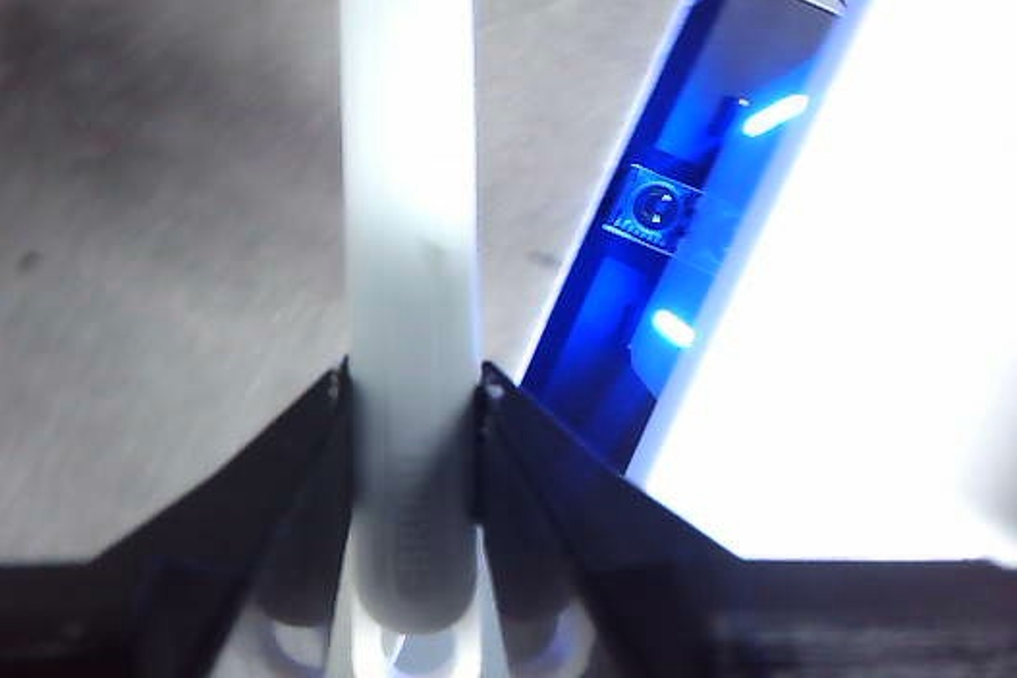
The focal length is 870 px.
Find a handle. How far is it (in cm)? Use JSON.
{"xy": [406, 140], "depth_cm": 11.3}
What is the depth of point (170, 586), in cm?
6.0
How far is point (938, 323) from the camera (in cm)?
26.9
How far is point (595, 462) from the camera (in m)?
0.098
